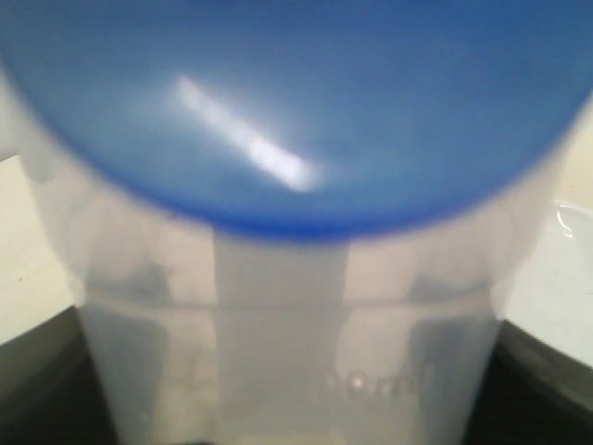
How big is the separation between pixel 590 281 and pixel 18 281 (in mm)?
323

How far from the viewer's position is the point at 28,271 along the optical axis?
0.892ft

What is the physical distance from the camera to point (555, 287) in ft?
0.83

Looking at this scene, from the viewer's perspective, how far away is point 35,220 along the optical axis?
32.8cm

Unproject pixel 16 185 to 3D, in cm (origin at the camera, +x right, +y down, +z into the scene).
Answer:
(-23.0, -1.3, 38.1)

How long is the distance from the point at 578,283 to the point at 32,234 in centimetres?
33.9

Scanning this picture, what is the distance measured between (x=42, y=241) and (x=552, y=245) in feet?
1.07

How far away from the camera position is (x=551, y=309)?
238 mm

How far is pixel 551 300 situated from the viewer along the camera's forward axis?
0.24m

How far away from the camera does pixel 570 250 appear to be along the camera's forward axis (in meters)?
0.28

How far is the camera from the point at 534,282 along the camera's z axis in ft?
0.84

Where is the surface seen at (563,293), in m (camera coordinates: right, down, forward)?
(0.145, 0.049, 0.249)

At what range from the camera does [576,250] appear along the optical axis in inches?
11.09
